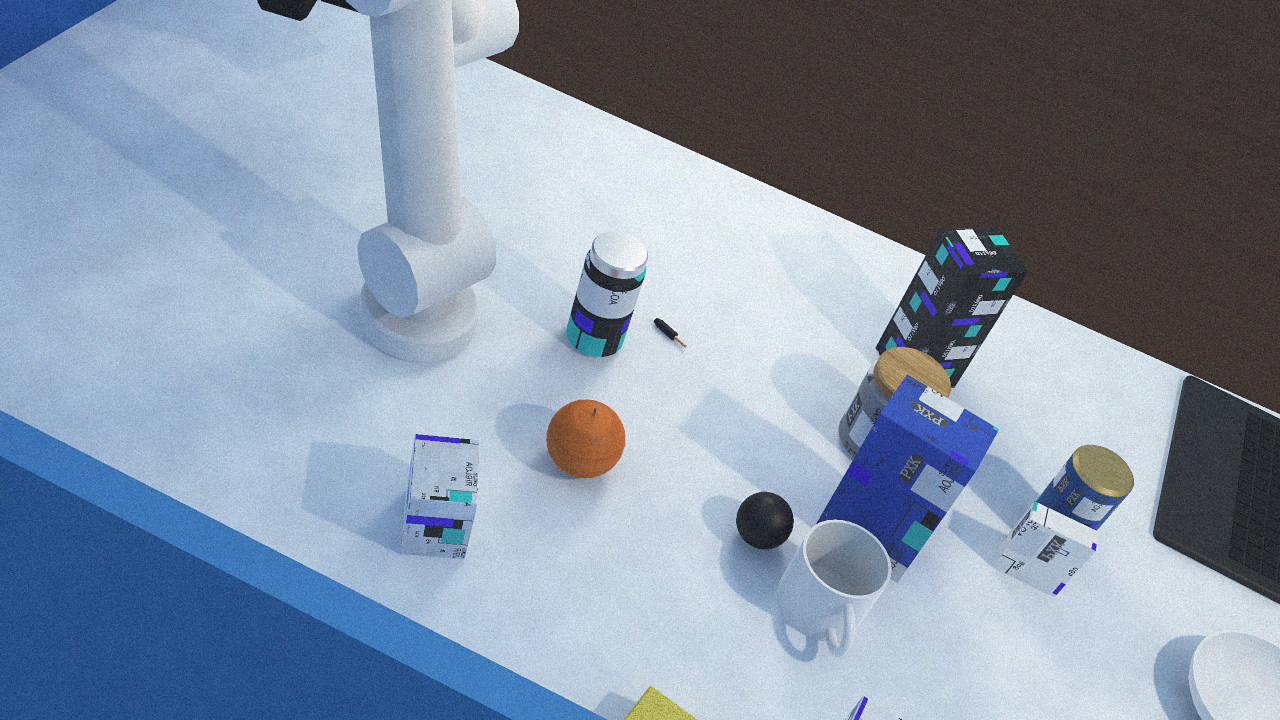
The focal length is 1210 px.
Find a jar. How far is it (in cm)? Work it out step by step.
Pixel: (607, 294)
Edges: (587, 354), (625, 234)
Size in the image = √((625 - 587)² + (354 - 234)²) = 126 px
True size ≈ 14.1 cm
Distance = focal length × true size / size in the image = 1210 × 14.1 / 126 = 135.4 cm
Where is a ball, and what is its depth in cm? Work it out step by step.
Pixel: (764, 520)
Edges: (744, 500), (784, 540)
Size in the image = √((784 - 744)² + (540 - 500)²) = 57 px
True size ≈ 5.5 cm
Distance = focal length × true size / size in the image = 1210 × 5.5 / 57 = 116.8 cm
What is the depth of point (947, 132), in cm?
312.0
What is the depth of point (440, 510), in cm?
105.8
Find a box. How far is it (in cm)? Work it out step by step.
Pixel: (440, 496)
Edges: (435, 556), (447, 437)
Size in the image = √((447 - 435)² + (556 - 437)²) = 120 px
True size ≈ 11.0 cm
Distance = focal length × true size / size in the image = 1210 × 11.0 / 120 = 110.9 cm
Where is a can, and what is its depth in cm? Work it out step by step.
Pixel: (1089, 486)
Edges: (1067, 516), (1116, 454)
Size in the image = √((1116 - 1067)² + (516 - 454)²) = 79 px
True size ≈ 8.1 cm
Distance = focal length × true size / size in the image = 1210 × 8.1 / 79 = 124.1 cm
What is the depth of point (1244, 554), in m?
1.341
